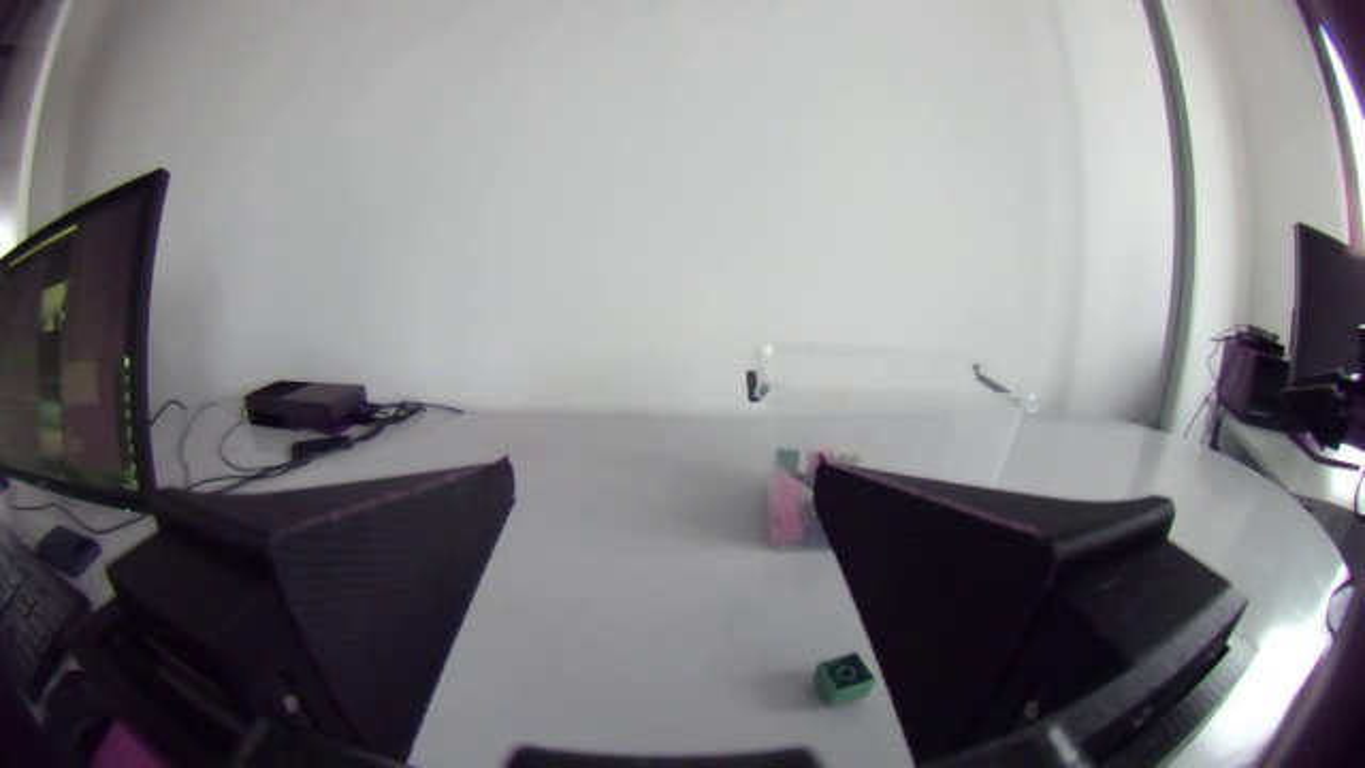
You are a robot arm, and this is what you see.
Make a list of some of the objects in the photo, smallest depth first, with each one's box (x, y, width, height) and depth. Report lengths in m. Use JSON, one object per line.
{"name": "green block", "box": [815, 653, 59, 53], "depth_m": 0.253}
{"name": "clear plastic box", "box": [751, 343, 286, 205], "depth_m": 0.373}
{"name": "pink block", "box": [768, 471, 36, 75], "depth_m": 0.438}

